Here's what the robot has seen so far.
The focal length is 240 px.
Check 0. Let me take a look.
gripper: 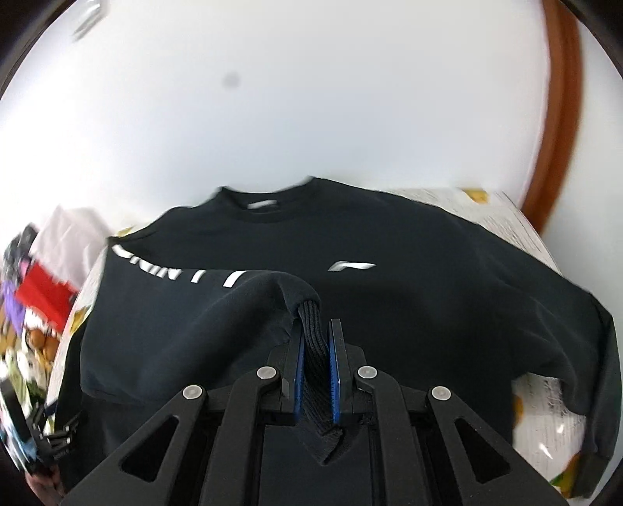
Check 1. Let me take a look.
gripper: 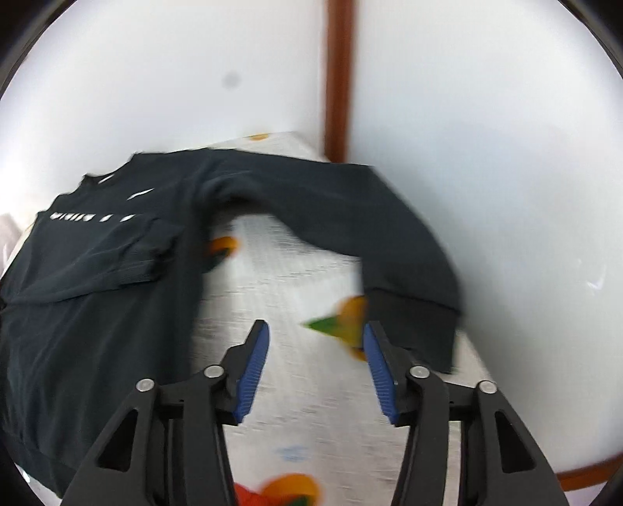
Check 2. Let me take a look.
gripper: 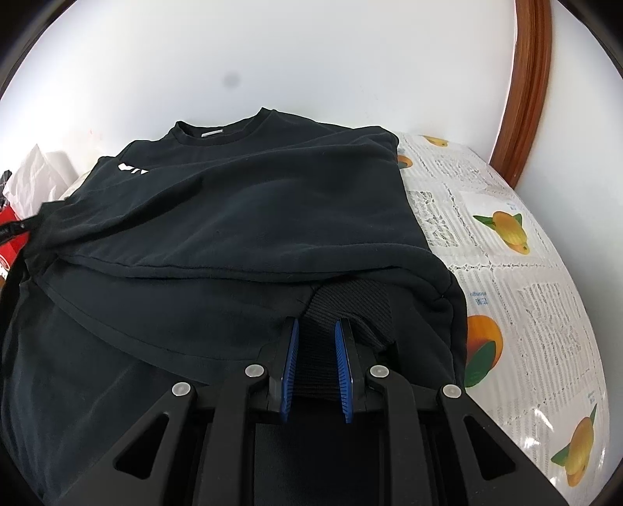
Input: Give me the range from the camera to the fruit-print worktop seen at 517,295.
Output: Around 5.8 inches
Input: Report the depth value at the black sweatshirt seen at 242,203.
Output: Around 6.4 inches
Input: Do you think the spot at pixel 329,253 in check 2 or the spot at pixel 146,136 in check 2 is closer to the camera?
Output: The spot at pixel 329,253 in check 2
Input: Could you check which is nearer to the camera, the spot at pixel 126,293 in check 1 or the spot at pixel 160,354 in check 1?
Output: The spot at pixel 160,354 in check 1
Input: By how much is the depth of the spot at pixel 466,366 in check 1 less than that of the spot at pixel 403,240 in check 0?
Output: 3.9 inches
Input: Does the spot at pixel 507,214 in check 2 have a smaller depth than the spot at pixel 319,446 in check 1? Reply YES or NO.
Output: NO
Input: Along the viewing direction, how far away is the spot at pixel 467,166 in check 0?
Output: Around 14.1 inches
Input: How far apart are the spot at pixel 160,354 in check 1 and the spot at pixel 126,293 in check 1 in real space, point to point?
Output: Around 3.6 inches
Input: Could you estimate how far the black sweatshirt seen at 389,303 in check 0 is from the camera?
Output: Around 8.8 inches
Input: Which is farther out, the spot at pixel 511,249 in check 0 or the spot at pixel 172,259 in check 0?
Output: The spot at pixel 172,259 in check 0
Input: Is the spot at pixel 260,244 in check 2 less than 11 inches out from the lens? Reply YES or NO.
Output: YES
